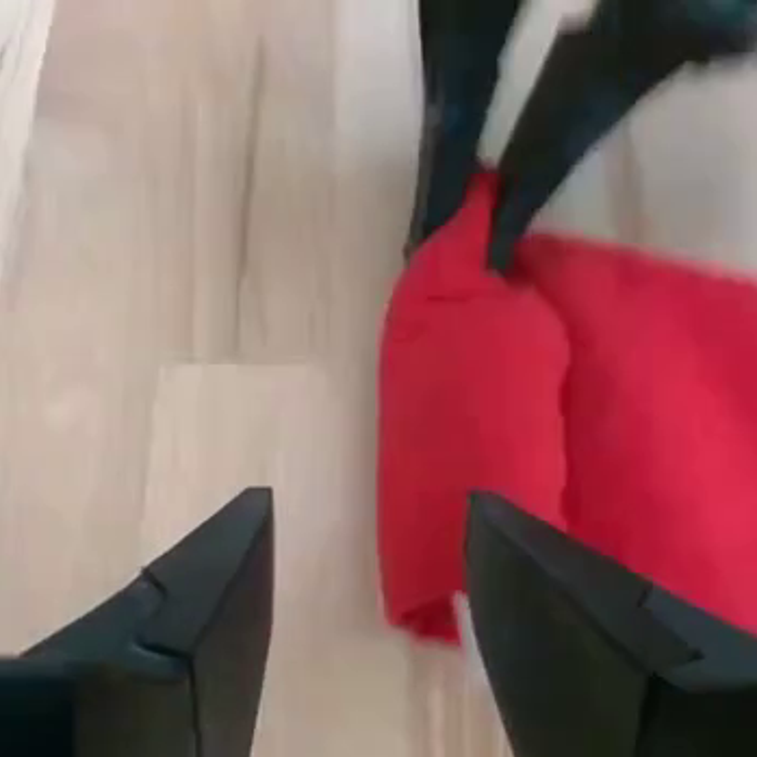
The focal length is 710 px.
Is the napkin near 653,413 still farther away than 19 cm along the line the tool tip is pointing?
No

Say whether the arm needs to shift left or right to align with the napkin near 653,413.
It's right for the napkin near 653,413.

